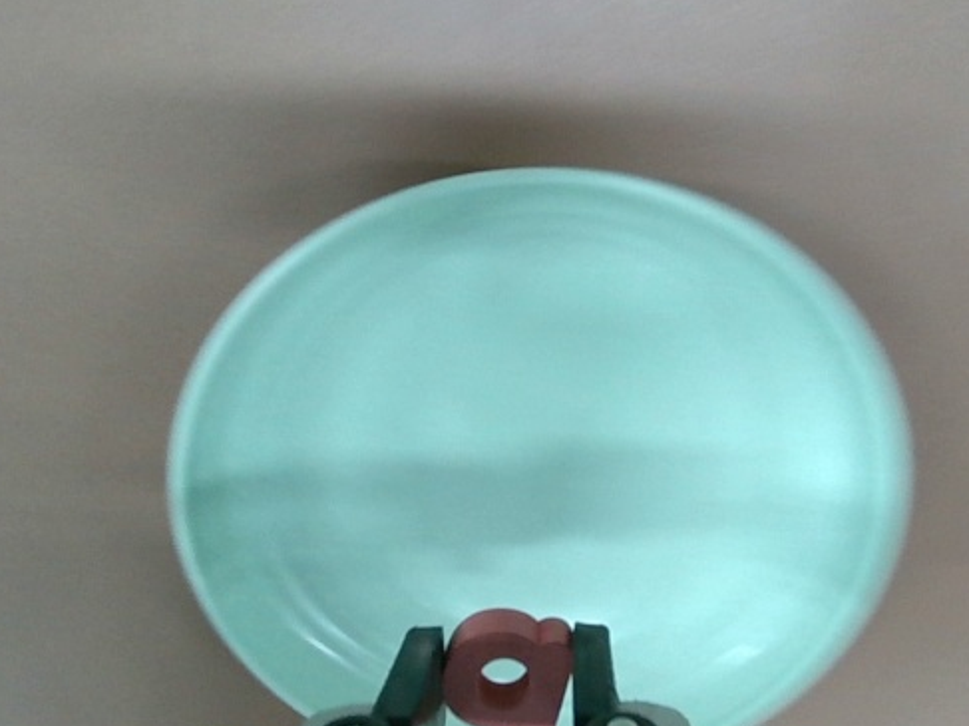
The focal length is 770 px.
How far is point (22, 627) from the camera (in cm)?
24.8
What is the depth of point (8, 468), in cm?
22.5
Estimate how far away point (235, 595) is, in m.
0.221
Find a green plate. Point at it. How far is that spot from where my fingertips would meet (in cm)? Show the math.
Where the fingertips would meet: pixel (505, 670), depth ≈ 16.4 cm
Green plate: pixel (544, 390), depth ≈ 21.9 cm
Ahead = object depth - fingertip depth = 21.9 - 16.4 = 5.5 cm
Right of the fingertips ≈ 0.8 cm
Down from the fingertips ≈ -5.9 cm
Straight-line distance = √(ahead² + right² + down²) = √(5.5² + 0.8² + (-5.9)²) = 8.1 cm
